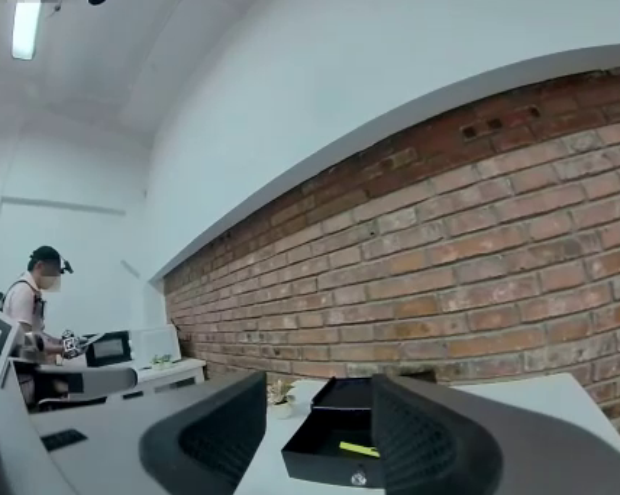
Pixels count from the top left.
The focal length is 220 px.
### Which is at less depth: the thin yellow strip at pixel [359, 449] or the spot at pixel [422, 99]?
The thin yellow strip at pixel [359, 449]

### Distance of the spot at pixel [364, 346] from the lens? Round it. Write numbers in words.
Fifty-eight centimetres

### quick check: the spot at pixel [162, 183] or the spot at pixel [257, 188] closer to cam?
The spot at pixel [257, 188]

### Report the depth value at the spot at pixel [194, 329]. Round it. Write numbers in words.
One hundred thirty-one centimetres

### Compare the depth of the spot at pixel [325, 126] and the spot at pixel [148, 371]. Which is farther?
The spot at pixel [148, 371]

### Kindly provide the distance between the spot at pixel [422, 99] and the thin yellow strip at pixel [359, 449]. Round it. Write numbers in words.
Seventy-two centimetres

